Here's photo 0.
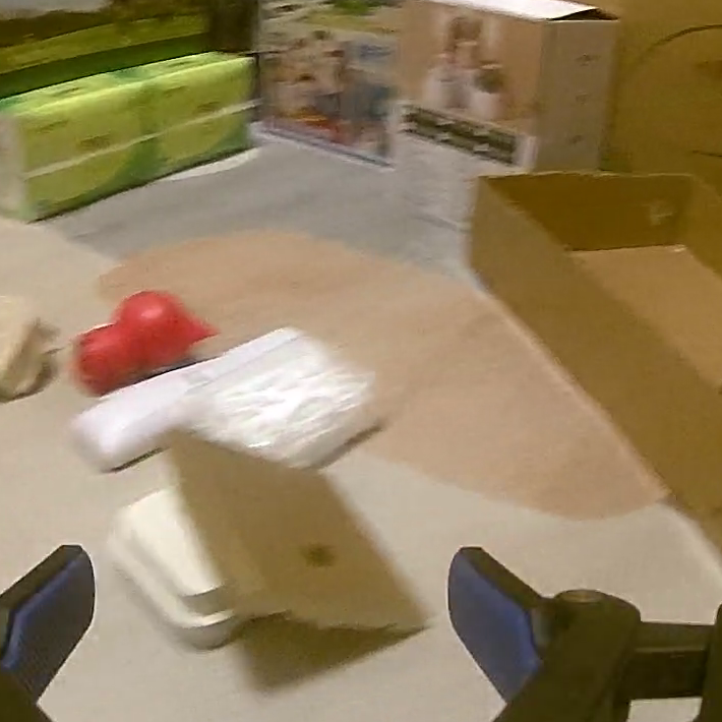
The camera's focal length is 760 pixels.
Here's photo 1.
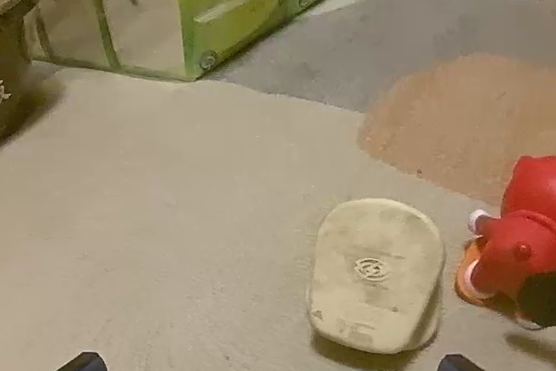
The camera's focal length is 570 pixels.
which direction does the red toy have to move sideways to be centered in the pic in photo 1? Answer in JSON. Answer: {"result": "left"}
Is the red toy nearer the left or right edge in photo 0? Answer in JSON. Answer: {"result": "left"}
